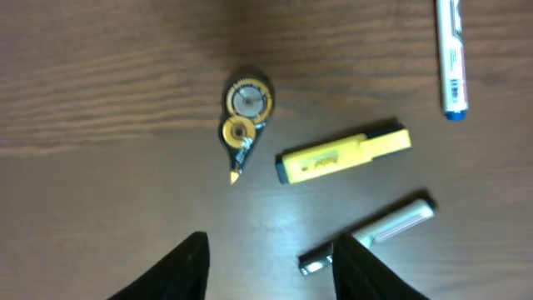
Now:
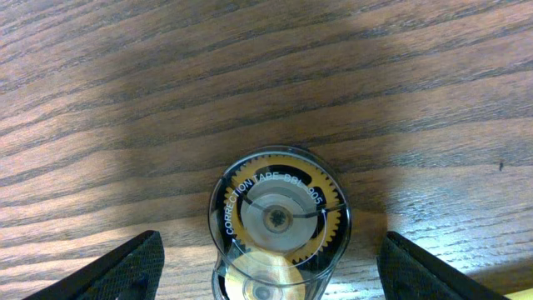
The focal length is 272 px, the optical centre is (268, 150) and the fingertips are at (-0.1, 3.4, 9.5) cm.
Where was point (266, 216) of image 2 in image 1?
[244, 100]
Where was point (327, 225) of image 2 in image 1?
[266, 106]
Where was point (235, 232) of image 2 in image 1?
[230, 107]
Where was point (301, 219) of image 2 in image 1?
[256, 101]
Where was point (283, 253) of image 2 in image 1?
[248, 116]
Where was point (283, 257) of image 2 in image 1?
[248, 118]
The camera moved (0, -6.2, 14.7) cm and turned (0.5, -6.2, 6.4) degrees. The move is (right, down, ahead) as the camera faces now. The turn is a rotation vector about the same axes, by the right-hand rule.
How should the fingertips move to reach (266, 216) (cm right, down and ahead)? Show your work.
Match in image 1: (244, 100)
Lens distortion: small
With the camera's turn undone = (244, 100) rotated by (-0.5, 6.2, -6.4) degrees = (268, 104)
Disparity in y = 104 − 216 = -112 px
Pixels from centre = 104 − 150 = -46 px
Depth = (focal length × move down − pixels from centre × move ahead) / disparity = (272 × (-6.2) − (-46) × 14.7) / (-112) = (-1686.4 − (-676.2)) / (-112) = -1010.2 / (-112) = 9.0 cm
Right of the camera = (x − centre x) × depth / focal length = (266 − 268) × 9.0 / 272 = -0.1 cm
Down from the camera = (y − centre y) × depth / focal length = (216 − 150) × 9.0 / 272 = 2.2 cm
From the fingertips = (right, down, depth) − fingertips = (-0.1, 2.2, 9.0) − (-0.1, 3.4, 9.5) = (0.0, -1.2, -0.5) cm
Would the fingertips close on that exact spot? maybe
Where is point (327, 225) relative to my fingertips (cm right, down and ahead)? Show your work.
Match in image 1: (266, 106)
Lens distortion: small
With the camera's turn undone = (266, 106) rotated by (-0.5, 6.2, -6.4) degrees = (291, 107)
Disparity in y = 107 − 225 = -118 px
Pixels from centre = 107 − 150 = -43 px
Depth = (focal length × move down − pixels from centre × move ahead) / disparity = (272 × (-6.2) − (-43) × 14.7) / (-118) = (-1686.4 − (-632.1)) / (-118) = -1054.3 / (-118) = 8.9 cm
Right of the camera = (x − centre x) × depth / focal length = (327 − 268) × 8.9 / 272 = 1.9 cm
Down from the camera = (y − centre y) × depth / focal length = (225 − 150) × 8.9 / 272 = 2.5 cm
From the fingertips = (right, down, depth) − fingertips = (1.9, 2.5, 8.9) − (-0.1, 3.4, 9.5) = (2.0, -0.9, -0.6) cm
Would the fingertips close on that exact spot? maybe
